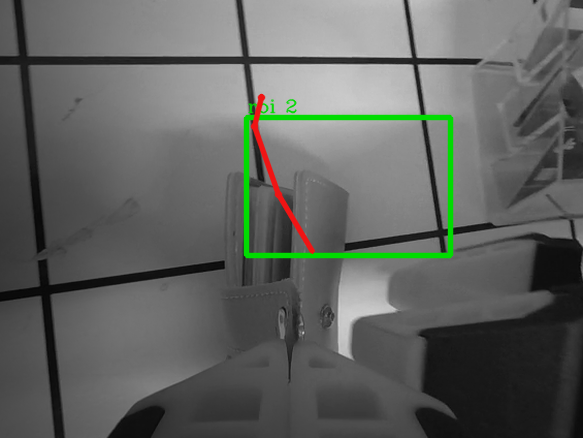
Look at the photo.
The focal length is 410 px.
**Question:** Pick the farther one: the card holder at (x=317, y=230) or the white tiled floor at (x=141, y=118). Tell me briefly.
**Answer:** Looks like the white tiled floor.

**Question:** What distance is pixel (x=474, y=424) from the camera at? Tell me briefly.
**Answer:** Roughly 105 mm.

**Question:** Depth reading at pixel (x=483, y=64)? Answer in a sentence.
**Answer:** It's 243 mm away.

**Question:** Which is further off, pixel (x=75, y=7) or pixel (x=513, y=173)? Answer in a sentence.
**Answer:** Pixel (x=513, y=173), it's more distant.

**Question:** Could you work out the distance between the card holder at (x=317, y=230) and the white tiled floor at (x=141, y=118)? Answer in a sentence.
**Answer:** The distance is about 103 mm.

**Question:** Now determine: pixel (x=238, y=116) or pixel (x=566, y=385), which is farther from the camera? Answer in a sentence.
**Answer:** Pixel (x=238, y=116) is deeper.

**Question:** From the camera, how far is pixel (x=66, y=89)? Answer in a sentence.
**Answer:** I'd say 177 mm.

